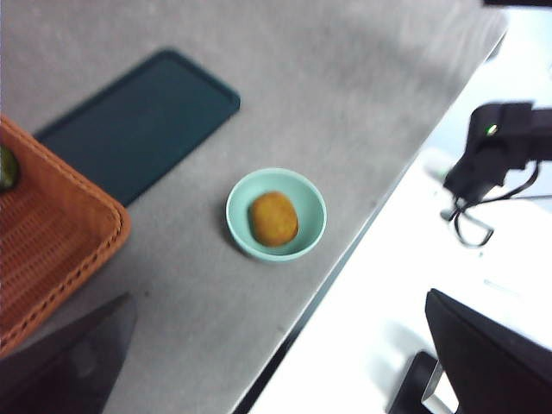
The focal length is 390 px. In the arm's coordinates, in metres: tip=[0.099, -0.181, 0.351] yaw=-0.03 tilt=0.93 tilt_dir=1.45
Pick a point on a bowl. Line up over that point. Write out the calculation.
Bowl: at (267, 180)
Where the gripper would land: (245, 408)
Error right in the picture ≈ 0.013 m
Error up in the picture ≈ 0.254 m
Picture right, in the arm's axes = (cos(yaw), sin(yaw)) = (cos(-0.03), sin(-0.03)) = (1.000, -0.030)
Picture up, in the arm's axes = (-sin(yaw), cos(yaw)) = (0.030, 1.000)
Move = error right * picture right + error up * picture up = 0.013 * (1.000, -0.030) + 0.254 * (0.030, 1.000) = (0.021, 0.254) m
Goal = tip + move = (0.099, -0.181) + (0.021, 0.254) = (0.120, 0.073) m
Distance to move = sqrt(0.021^2 + 0.254^2) = 0.255 m
Lined up to begin with (within 0.02 m)? 0.255 >= 0.02, so no
